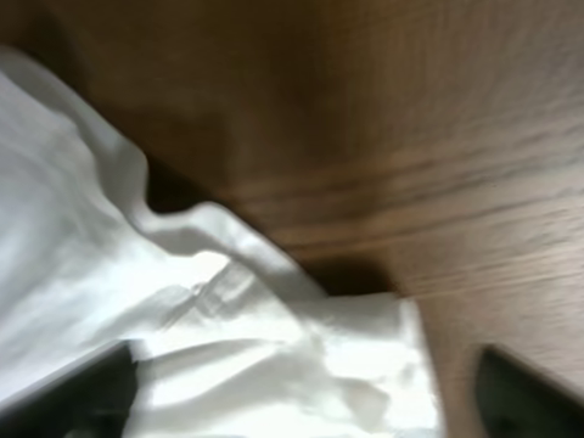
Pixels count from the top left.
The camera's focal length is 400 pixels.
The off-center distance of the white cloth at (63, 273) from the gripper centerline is 9 centimeters to the left.
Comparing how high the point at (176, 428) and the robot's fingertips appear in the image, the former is lower.
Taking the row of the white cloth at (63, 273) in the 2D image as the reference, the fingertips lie below it.
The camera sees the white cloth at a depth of 15 centimeters.
